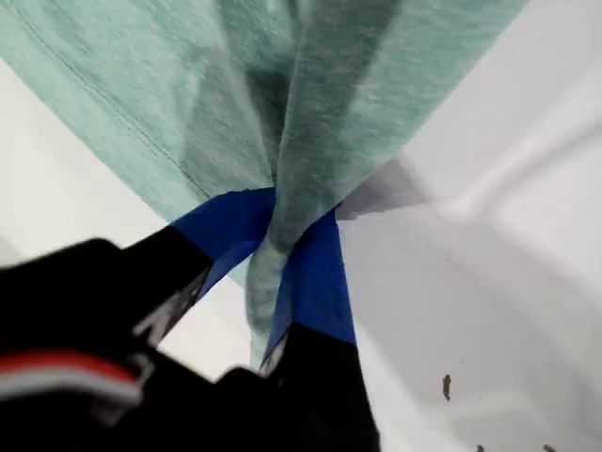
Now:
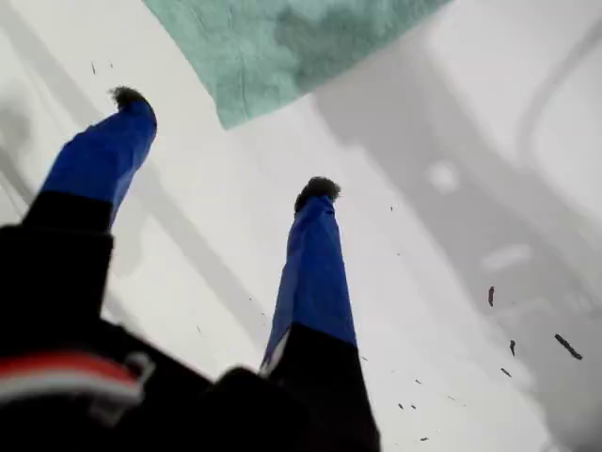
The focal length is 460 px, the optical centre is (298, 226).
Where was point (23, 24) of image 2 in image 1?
out of view
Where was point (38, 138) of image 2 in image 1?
out of view
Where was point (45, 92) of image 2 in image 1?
out of view
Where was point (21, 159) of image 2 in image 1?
out of view
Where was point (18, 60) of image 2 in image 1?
out of view
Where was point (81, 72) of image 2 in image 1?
out of view
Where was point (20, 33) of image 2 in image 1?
out of view
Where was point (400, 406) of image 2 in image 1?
out of view
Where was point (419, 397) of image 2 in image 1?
out of view
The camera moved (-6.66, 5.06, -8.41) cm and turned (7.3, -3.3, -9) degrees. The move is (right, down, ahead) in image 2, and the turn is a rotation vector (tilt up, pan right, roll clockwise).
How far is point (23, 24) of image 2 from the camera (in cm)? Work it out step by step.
Same point in image 1: out of view, so can't triangulate
Estimated depth ≈ 33.2 cm
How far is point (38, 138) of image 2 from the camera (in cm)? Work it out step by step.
Same point in image 1: out of view, so can't triangulate
Estimated depth ≈ 39.0 cm
